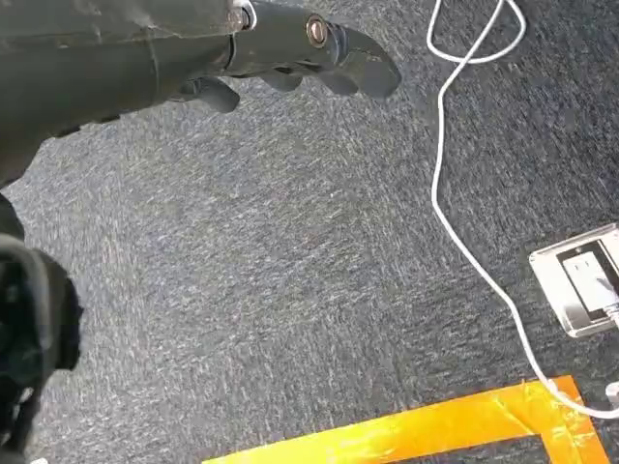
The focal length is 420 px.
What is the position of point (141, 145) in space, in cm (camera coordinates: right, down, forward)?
(-41.9, -21.6, 103.6)

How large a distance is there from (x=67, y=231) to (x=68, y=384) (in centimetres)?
39.9

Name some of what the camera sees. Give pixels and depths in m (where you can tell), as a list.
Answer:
- white cord (436,193)
- floor socket (601,280): 0.531 m

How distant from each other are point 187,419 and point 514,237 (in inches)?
27.33

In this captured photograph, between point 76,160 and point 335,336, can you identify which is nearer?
point 335,336

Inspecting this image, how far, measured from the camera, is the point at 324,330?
71.7 cm

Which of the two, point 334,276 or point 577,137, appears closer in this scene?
point 577,137

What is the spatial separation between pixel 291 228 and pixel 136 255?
423 mm

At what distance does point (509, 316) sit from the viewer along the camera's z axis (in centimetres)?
58.2

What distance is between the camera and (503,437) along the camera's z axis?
0.561 m

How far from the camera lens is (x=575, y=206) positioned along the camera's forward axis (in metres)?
0.563

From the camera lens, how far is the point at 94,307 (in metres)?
1.015

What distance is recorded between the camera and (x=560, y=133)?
58.7 centimetres

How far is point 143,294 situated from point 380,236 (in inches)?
22.47

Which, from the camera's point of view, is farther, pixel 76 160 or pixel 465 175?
pixel 76 160

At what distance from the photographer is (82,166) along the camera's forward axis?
1138mm

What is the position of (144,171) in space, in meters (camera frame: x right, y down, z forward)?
(-0.403, -0.147, 1.013)

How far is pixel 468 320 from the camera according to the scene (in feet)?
1.992
